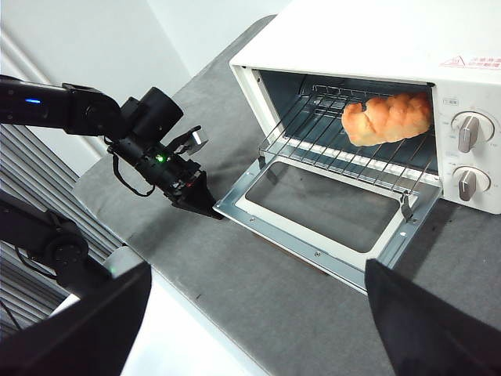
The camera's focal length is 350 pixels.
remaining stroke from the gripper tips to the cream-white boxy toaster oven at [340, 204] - 0.380m.
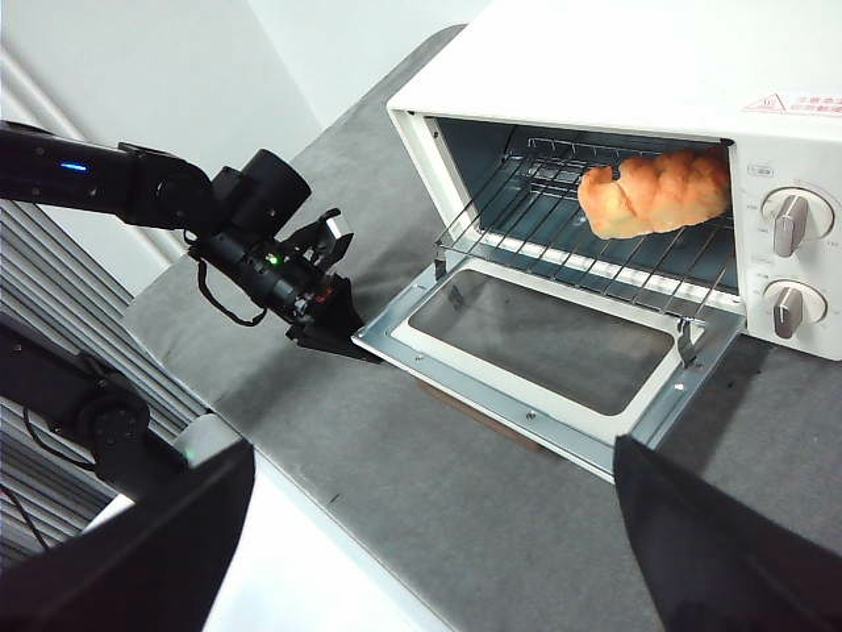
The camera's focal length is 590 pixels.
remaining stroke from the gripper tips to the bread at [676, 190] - 0.319m.
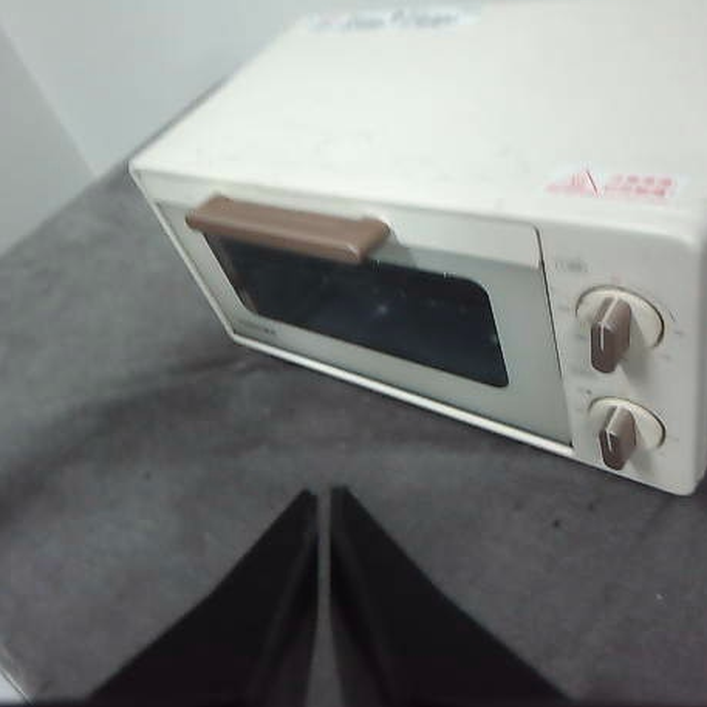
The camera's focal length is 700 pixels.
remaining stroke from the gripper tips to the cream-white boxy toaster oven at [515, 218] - 0.195m.
